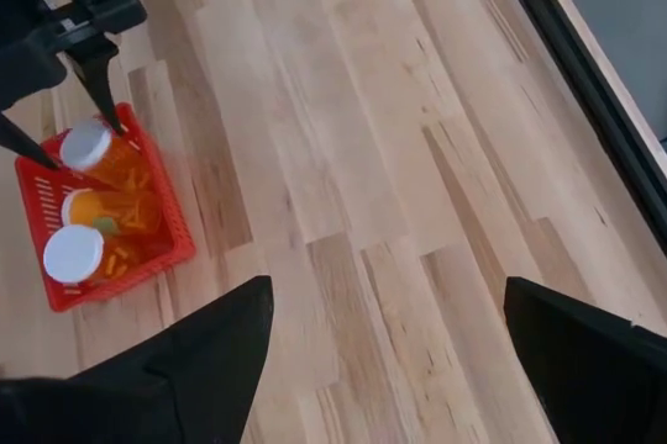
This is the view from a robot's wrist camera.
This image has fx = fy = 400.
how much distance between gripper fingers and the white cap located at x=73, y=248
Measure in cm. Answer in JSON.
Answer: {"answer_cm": 30.3}
